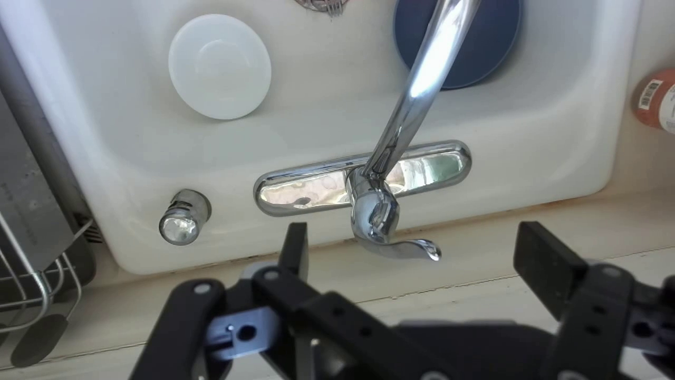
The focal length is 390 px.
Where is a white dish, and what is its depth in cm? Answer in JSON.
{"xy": [220, 66], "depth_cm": 53.5}
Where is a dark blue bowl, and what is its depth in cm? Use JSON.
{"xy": [480, 47], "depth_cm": 53.2}
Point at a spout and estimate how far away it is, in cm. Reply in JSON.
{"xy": [422, 79], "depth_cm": 29.5}
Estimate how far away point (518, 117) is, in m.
0.442
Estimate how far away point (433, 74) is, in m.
0.291
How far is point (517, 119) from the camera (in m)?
0.441
